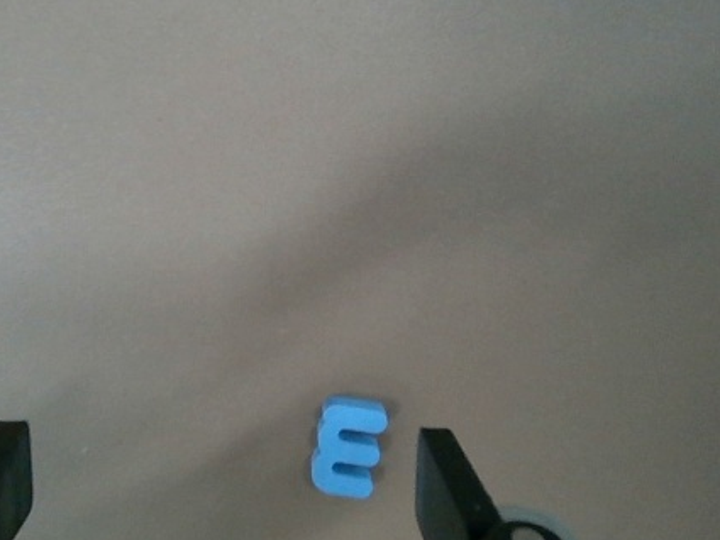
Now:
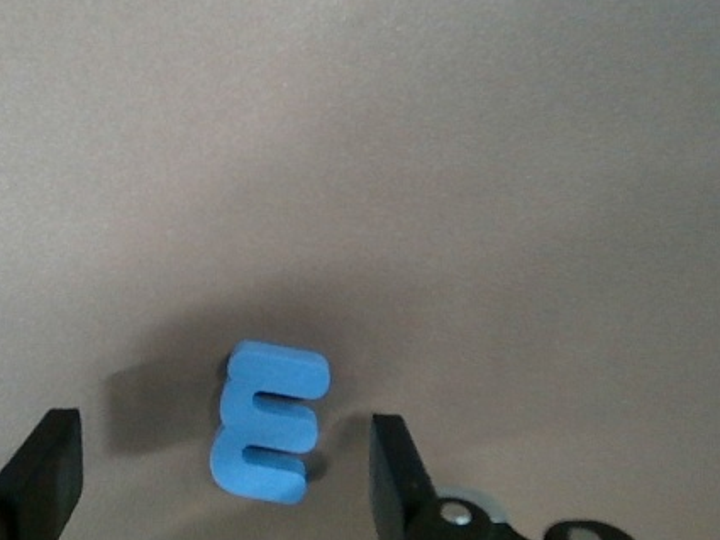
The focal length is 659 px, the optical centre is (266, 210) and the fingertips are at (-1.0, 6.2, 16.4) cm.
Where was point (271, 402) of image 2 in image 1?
[350, 435]
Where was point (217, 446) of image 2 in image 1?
[316, 463]
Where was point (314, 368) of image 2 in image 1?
[378, 414]
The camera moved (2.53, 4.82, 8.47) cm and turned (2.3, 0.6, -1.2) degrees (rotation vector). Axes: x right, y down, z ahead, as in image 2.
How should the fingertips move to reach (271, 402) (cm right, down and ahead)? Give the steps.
Same point in image 1: (350, 435)
Lens distortion: small
With the camera's turn undone = (350, 435) rotated by (-2.3, -0.6, 1.2) degrees = (339, 466)
Shift in x = 339 - 271 = 68 px
Pixels from centre = 339 - 266 = 73 px
Depth = (focal length * move right - pixels from centre * move ahead) / shift = (659 * 2.53 - 73 * 8.47) / 68 = (1667.27 - 618.31) / 68 = 1048.96 / 68 = 15.4 cm
Right of the camera = (x - centre x) * depth / focal length = (271 - 266) * 15.4 / 659 = 0.1 cm
Down from the camera = (y - centre y) * depth / focal length = (402 - 210) * 15.4 / 659 = 4.5 cm
From the fingertips = (right, down, depth) - fingertips = (0.1, 4.5, 15.4) - (-1.0, 6.2, 16.4) = (1.1, -1.7, -1.0) cm
Between the fingers? maybe
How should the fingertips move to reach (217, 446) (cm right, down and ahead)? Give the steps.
Same point in image 1: (316, 463)
Lens distortion: small
With the camera's turn undone = (316, 463) rotated by (-2.3, -0.6, 1.2) degrees = (304, 495)
Shift in x = 304 - 217 = 87 px
Pixels from centre = 304 - 266 = 38 px
Depth = (focal length * move right - pixels from centre * move ahead) / shift = (659 * 2.53 - 38 * 8.47) / 87 = (1667.27 - 321.86) / 87 = 1345.41 / 87 = 15.5 cm
Right of the camera = (x - centre x) * depth / focal length = (217 - 266) * 15.5 / 659 = -1.2 cm
Down from the camera = (y - centre y) * depth / focal length = (446 - 210) * 15.5 / 659 = 5.6 cm
From the fingertips = (right, down, depth) - fingertips = (-1.2, 5.6, 15.5) - (-1.0, 6.2, 16.4) = (-0.2, -0.6, -0.9) cm
Between the fingers? yes
